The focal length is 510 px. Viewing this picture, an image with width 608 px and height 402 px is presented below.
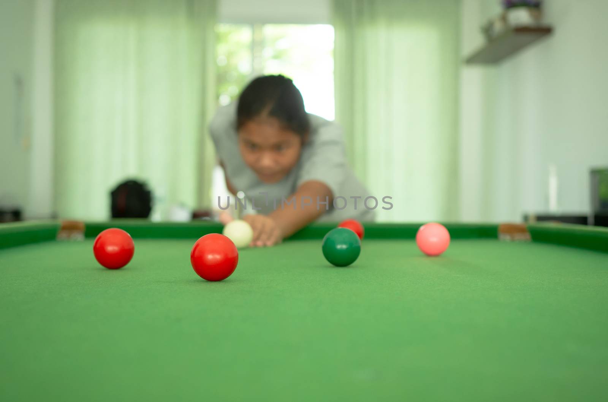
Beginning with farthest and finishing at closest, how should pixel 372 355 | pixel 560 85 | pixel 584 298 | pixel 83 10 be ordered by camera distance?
pixel 83 10 > pixel 560 85 > pixel 584 298 > pixel 372 355

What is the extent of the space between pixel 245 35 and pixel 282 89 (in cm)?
414

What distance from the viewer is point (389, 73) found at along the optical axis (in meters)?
6.12

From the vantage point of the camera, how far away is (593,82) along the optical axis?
4.06 metres

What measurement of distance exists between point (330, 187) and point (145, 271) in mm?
1309

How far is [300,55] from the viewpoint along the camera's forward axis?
627 cm

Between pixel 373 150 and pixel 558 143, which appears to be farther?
pixel 373 150

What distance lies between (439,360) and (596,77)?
4255 mm

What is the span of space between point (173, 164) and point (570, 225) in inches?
187

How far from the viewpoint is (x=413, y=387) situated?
1.58ft

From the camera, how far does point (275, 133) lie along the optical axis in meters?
2.43

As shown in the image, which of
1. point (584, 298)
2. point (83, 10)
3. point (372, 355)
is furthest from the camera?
point (83, 10)

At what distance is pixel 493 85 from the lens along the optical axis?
5977mm

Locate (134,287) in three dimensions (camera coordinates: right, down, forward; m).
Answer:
(-0.36, 0.19, 1.08)

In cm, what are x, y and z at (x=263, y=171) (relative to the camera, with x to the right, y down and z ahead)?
(-21, -16, 264)

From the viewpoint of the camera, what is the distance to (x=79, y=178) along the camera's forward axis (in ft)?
19.7

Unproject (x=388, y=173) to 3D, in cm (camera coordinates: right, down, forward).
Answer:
(102, -34, 611)

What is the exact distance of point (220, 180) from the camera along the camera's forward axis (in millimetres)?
6148

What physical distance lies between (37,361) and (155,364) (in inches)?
5.3

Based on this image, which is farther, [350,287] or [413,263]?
[413,263]

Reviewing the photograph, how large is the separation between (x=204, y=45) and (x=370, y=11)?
2.03 metres

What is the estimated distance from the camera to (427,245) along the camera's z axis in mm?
1709

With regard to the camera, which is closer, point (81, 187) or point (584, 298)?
point (584, 298)
